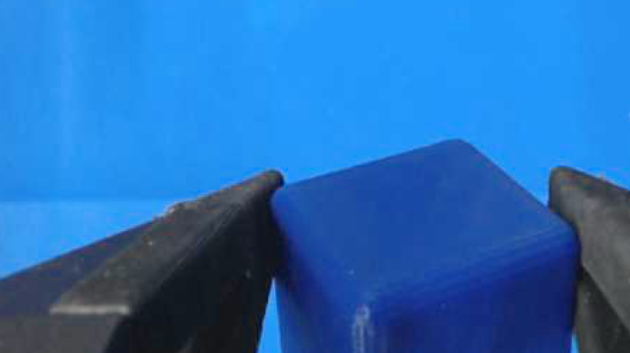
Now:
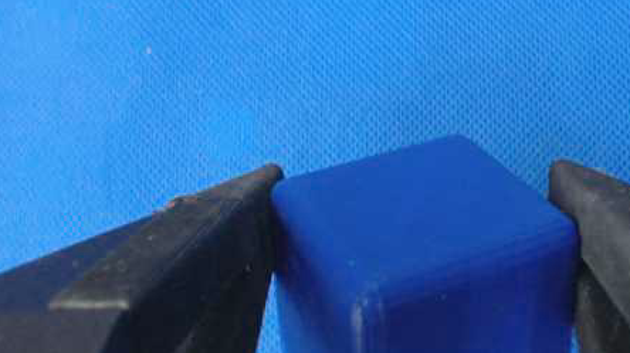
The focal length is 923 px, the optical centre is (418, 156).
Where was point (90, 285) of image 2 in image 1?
on the gripper
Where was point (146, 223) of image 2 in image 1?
on the gripper
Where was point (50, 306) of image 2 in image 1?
on the gripper
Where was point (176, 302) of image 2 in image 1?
on the gripper
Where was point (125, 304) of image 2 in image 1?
on the gripper
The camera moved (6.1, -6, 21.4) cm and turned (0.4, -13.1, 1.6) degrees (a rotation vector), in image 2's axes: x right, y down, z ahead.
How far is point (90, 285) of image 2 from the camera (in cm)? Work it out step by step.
Match in image 1: it moves with the camera, so can't triangulate
Estimated depth ≈ 9.6 cm
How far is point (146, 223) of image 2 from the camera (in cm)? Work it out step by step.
Match in image 1: it moves with the camera, so can't triangulate
Estimated depth ≈ 12.4 cm
